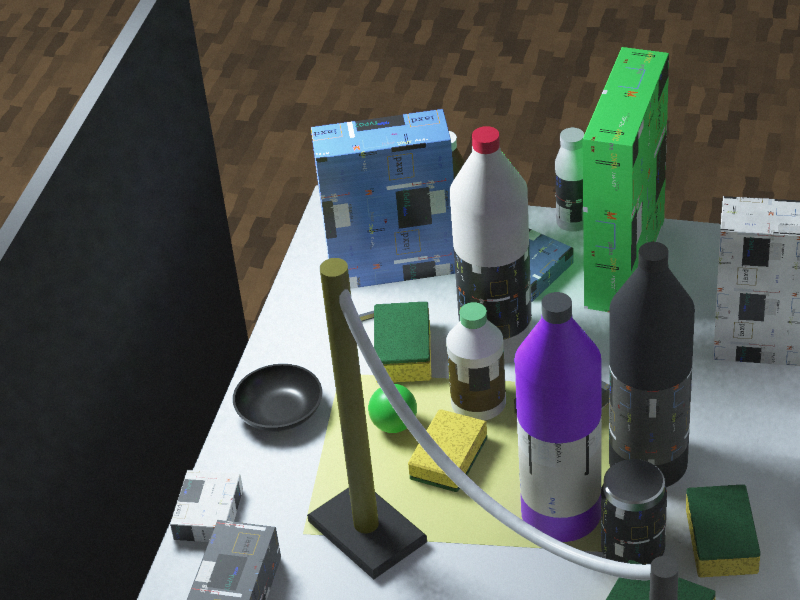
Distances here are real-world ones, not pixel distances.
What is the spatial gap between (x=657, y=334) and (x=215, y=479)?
0.530m

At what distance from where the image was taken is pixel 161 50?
228.3 centimetres

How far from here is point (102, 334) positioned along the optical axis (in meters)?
2.194

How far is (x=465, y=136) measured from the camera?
378.6 cm

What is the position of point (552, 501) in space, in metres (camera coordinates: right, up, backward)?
(0.162, -0.214, -1.965)

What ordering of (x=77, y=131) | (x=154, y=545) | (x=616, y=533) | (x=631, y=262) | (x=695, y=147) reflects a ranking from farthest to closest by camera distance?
(x=695, y=147) > (x=154, y=545) > (x=631, y=262) > (x=77, y=131) > (x=616, y=533)

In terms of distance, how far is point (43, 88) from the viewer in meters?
4.023

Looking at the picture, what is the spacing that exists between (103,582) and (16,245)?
534 mm

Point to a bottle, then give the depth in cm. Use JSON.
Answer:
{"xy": [569, 180], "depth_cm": 233.7}

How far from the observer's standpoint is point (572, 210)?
2.369 meters

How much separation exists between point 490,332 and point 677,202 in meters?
1.569

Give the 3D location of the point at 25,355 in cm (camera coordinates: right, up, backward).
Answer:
(-40.2, -6.0, -198.7)

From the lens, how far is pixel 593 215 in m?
2.177

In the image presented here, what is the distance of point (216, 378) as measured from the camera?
2.628 m

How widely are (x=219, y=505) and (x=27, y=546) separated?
0.217 metres

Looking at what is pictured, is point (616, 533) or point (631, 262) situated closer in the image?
point (616, 533)

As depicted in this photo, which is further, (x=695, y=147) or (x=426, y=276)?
(x=695, y=147)

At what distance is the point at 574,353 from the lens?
184.6cm
